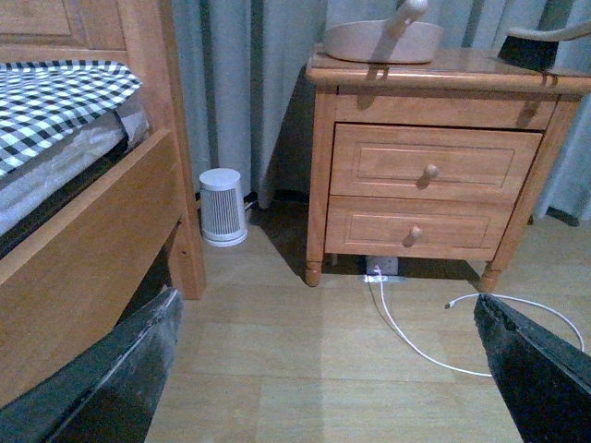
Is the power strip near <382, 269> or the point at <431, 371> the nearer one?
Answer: point at <431, 371>
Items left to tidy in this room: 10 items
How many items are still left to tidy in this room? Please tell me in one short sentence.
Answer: There are 10 items left to tidy.
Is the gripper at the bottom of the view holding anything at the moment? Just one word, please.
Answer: No
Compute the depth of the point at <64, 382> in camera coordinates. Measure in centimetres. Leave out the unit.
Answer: 6.6
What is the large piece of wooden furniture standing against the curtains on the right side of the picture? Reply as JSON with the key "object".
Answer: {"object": "chest of drawers"}
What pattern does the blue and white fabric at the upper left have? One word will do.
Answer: Checkered
